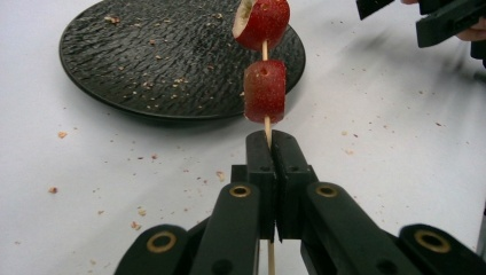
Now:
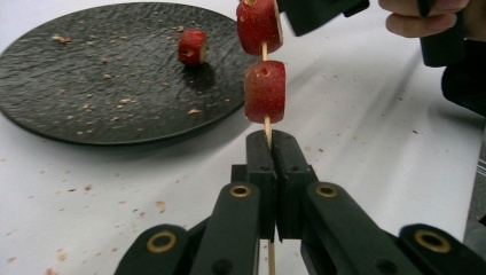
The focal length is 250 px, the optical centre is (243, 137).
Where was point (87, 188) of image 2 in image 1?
[154, 157]
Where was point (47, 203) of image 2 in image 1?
[121, 168]
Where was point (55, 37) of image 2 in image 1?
[107, 17]
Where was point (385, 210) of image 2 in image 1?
[415, 189]
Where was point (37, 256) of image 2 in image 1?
[121, 211]
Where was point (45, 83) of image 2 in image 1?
[105, 60]
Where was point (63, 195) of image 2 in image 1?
[134, 162]
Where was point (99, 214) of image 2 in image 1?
[167, 180]
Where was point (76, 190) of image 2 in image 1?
[144, 158]
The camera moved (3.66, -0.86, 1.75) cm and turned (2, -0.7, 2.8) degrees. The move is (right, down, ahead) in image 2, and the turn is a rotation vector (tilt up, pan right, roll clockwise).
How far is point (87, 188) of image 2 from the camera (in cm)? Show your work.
Same point in image 1: (154, 157)
Lens distortion: small
Corrected for the turn = (154, 157) rotated by (-2, 0.7, -2.8) degrees = (158, 170)
Parallax in x = 158 - 87 = 71 px
Pixels from centre = 158 - 243 = -85 px
Depth = (focal length · move right - pixels from centre · move ahead) / parallax = (250 · 3.66 - (-85) · 1.75) / 71 = (915 - (-148.75)) / 71 = 1063.75 / 71 = 15.0 cm
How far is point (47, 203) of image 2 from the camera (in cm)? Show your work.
Same point in image 1: (121, 168)
Lens distortion: small
Corrected for the turn = (121, 168) rotated by (-2, 0.7, -2.8) degrees = (126, 183)
Parallax in x = 126 - 47 = 79 px
Pixels from centre = 126 - 243 = -117 px
Depth = (focal length · move right - pixels from centre · move ahead) / parallax = (250 · 3.66 - (-117) · 1.75) / 79 = (915 - (-204.75)) / 79 = 1119.75 / 79 = 14.2 cm
